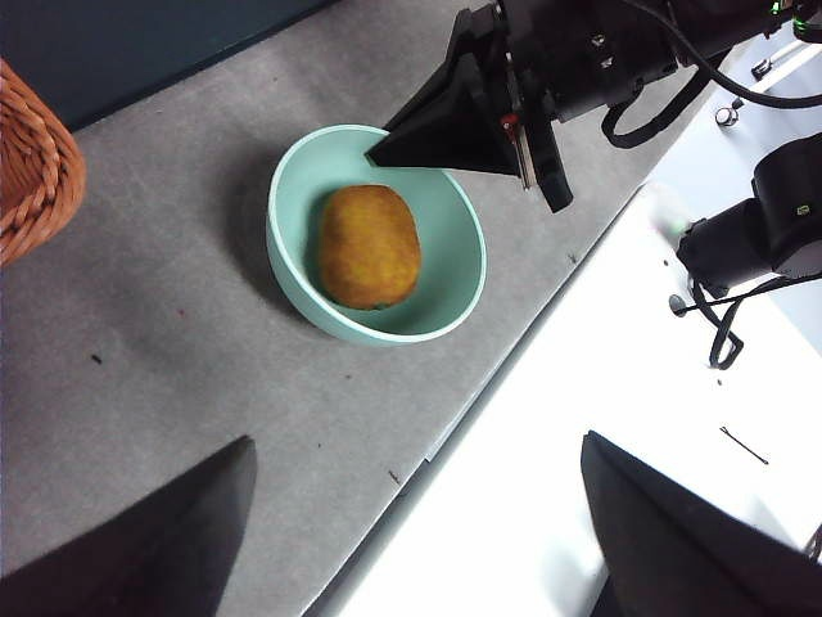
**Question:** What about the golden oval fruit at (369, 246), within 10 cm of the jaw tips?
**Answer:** No

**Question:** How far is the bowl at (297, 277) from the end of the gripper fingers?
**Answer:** About 6.3 in.

